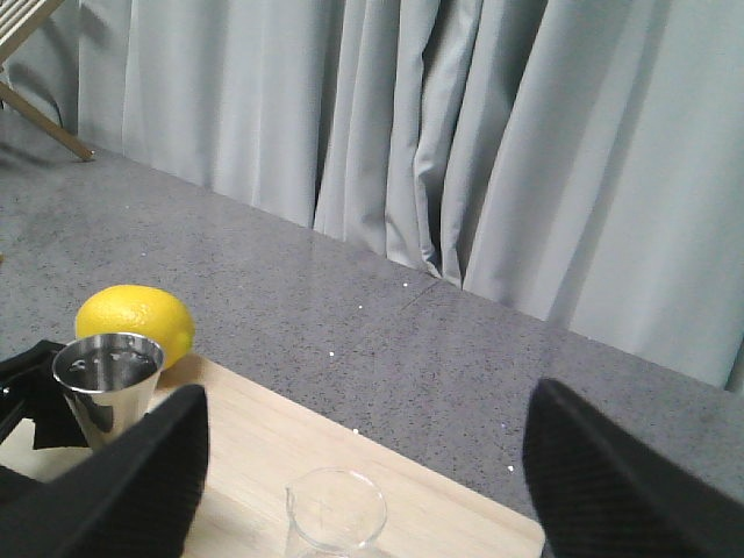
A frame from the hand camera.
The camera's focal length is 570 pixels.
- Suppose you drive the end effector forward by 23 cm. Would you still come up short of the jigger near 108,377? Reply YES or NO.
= NO
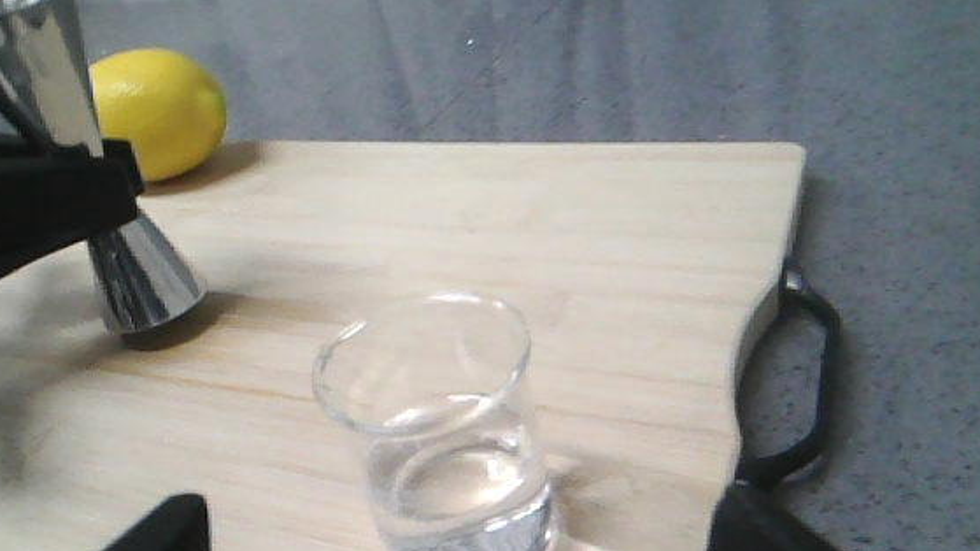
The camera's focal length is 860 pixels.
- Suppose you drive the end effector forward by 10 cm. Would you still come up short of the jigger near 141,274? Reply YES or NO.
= YES
